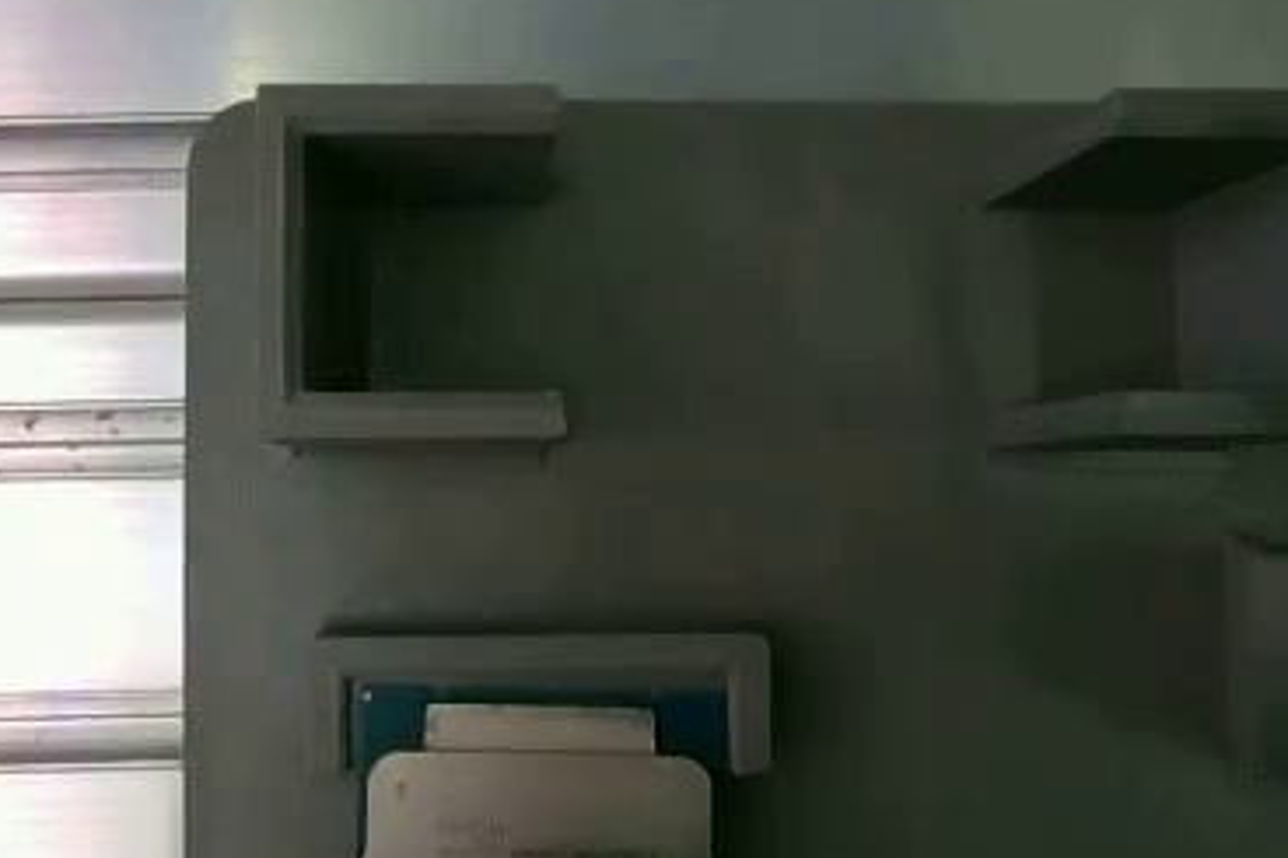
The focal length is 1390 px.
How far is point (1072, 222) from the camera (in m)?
0.188
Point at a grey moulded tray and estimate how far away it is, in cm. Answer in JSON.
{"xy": [1219, 236], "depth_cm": 17.6}
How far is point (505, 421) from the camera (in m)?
0.149
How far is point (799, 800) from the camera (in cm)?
18.5
